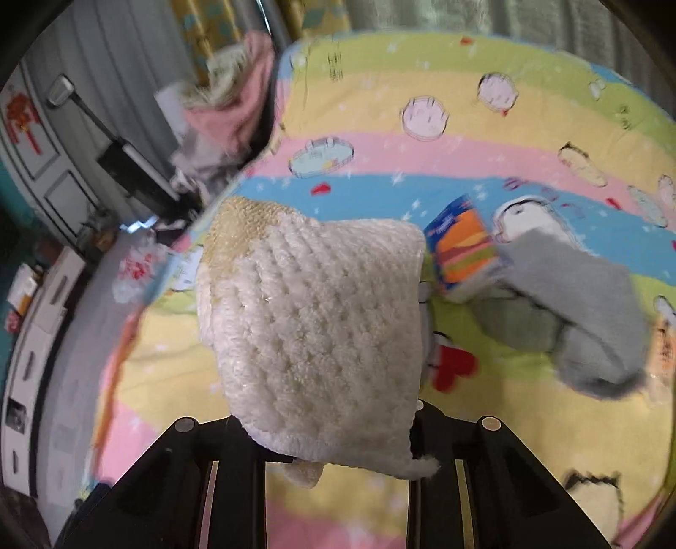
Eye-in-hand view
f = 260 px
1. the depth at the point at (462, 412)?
14.2 cm
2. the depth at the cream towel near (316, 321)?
6.9 cm
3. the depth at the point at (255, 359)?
6.3 cm
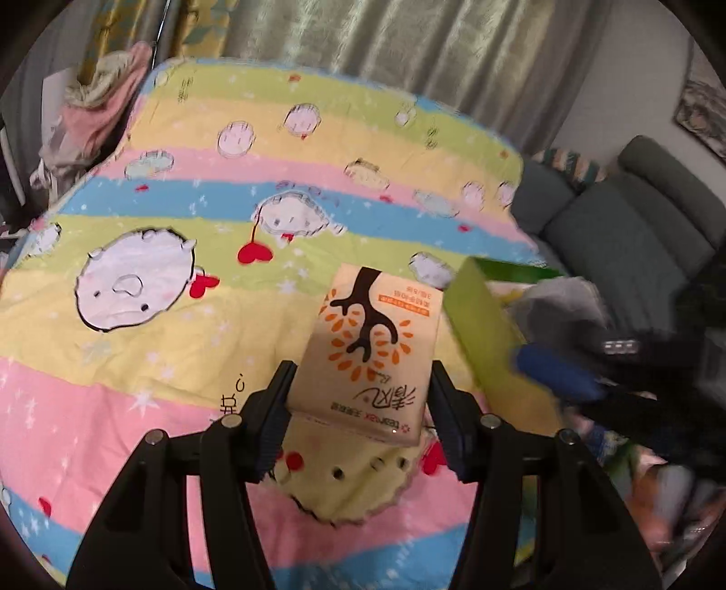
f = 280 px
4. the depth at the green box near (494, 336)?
23.5 cm
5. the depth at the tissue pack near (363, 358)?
10.5 cm
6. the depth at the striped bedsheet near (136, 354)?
16.9 cm
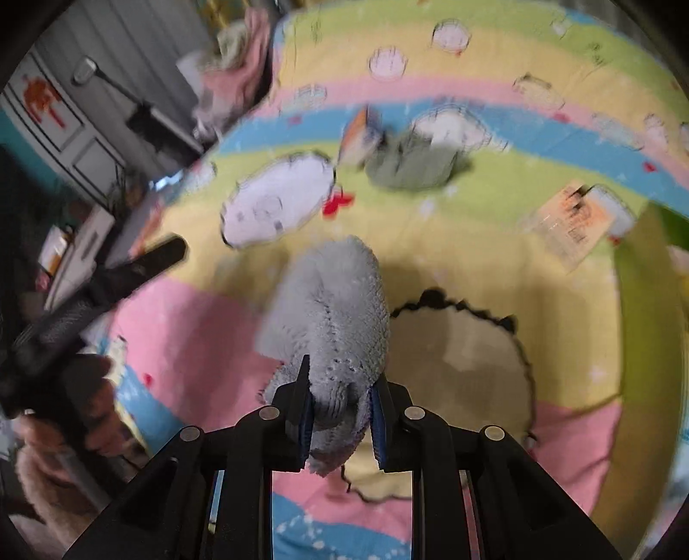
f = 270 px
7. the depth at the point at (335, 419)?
9.4 cm
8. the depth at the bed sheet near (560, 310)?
13.9 cm
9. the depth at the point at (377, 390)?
9.1 cm
